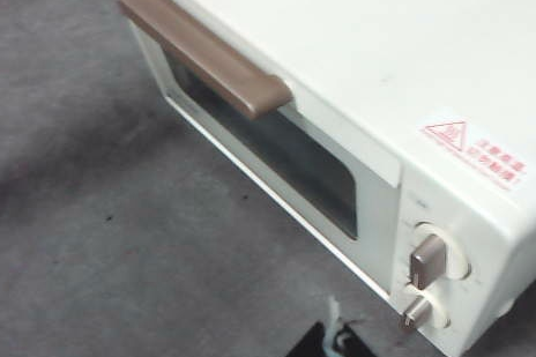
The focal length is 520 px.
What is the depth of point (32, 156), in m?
0.51
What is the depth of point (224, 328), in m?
0.41
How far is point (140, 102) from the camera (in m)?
0.54
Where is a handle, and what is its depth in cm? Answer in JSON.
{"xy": [255, 91], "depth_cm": 27.5}
